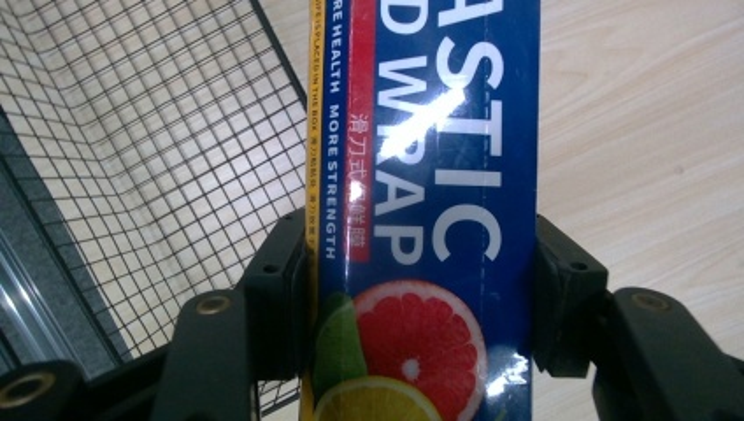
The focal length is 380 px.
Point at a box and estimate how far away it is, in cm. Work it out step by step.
Pixel: (422, 102)
Edges: (308, 207), (534, 211)
Size in the image = √((534 − 308)² + (211 − 207)²) = 226 px
Physical size ≈ 4.8 cm
Depth = focal length × physical size ÷ size in the image = 380 × 4.8 ÷ 226 = 8.1 cm
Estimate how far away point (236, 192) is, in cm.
25.8
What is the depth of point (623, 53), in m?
0.26
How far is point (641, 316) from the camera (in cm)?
6.3
